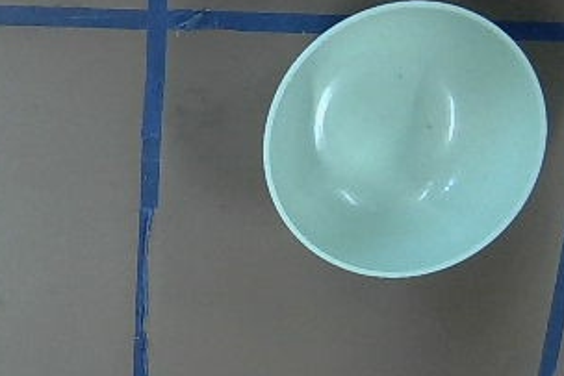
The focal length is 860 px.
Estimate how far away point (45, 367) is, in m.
0.504
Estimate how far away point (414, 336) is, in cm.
50.2
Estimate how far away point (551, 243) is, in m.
0.487
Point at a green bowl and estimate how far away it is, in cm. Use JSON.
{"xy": [403, 152], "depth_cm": 46.3}
